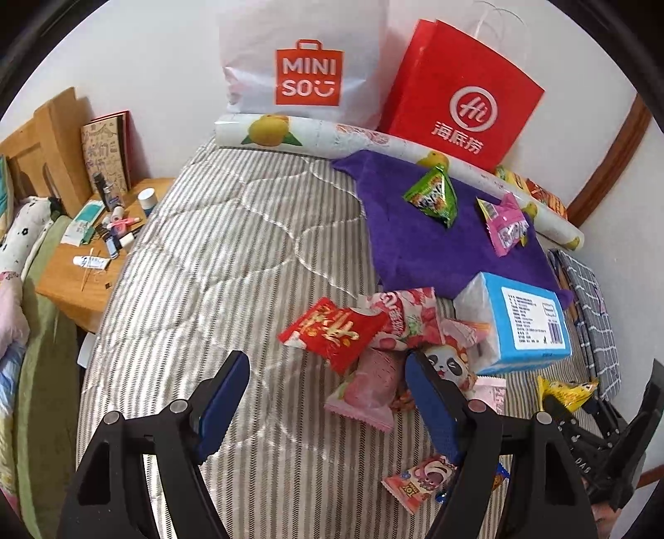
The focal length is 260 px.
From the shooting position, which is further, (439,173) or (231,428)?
(439,173)

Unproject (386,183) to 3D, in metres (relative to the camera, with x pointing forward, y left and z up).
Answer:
(0.331, -0.083, 0.145)

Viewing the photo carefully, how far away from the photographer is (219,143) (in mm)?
305

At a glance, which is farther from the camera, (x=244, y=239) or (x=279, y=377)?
(x=244, y=239)

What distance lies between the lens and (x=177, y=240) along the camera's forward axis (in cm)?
22.6

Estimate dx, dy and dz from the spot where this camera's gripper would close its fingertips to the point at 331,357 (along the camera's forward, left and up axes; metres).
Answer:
(0.030, -0.003, -0.010)

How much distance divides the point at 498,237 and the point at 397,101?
26.9cm

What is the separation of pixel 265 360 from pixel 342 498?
12.5 centimetres

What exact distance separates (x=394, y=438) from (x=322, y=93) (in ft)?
1.31

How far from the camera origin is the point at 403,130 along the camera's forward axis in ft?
1.13

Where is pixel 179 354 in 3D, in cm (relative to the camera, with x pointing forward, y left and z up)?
(17.2, 11.7, -5.3)

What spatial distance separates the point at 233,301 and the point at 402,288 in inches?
5.76

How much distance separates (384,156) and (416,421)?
330mm

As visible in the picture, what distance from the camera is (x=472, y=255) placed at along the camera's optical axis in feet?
0.99

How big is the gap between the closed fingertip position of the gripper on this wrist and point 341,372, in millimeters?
36

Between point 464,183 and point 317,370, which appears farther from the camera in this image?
point 464,183

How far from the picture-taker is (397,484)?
0.478 feet

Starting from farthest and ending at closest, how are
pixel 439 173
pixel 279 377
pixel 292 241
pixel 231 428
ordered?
pixel 439 173 > pixel 292 241 > pixel 279 377 > pixel 231 428

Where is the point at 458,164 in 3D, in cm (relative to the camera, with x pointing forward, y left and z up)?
(33.2, -20.7, 19.4)

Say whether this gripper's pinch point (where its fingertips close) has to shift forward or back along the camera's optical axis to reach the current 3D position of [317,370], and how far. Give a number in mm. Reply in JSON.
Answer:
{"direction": "forward", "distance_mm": 62}

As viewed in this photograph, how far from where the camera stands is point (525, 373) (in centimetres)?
23.0

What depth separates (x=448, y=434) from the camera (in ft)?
0.21

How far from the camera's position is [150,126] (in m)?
0.39

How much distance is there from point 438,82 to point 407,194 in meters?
0.19

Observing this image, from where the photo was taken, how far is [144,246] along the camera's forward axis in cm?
21.4

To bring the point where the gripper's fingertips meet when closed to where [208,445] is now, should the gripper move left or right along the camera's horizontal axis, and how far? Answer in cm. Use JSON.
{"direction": "left", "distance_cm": 3.8}

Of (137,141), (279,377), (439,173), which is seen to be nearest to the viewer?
(279,377)
